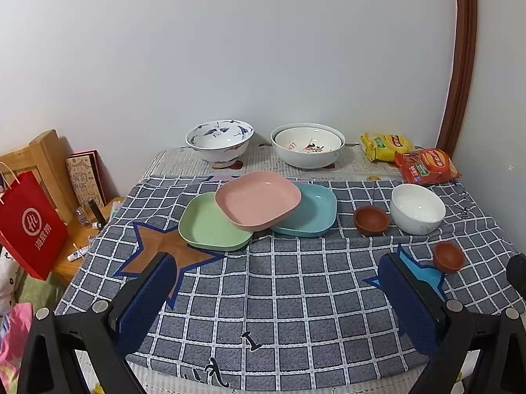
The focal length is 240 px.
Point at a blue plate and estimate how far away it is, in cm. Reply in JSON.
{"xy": [313, 216], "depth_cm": 47.2}
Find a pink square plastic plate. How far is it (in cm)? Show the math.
Location: (256, 200)
Opposite edges: (226, 215), (291, 183)
Size in pixels = sqrt((291 - 226)**2 + (215 - 183)**2) = 72 px
Real size ~ 13.7 cm
Distance = focal length * real size / size in pixels = 240 * 13.7 / 72 = 45.7 cm
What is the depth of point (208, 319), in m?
0.295
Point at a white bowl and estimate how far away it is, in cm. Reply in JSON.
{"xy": [418, 211], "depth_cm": 45.3}
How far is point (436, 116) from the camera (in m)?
0.706
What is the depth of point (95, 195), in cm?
72.1
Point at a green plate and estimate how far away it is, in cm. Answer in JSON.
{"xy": [204, 225], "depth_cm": 44.4}
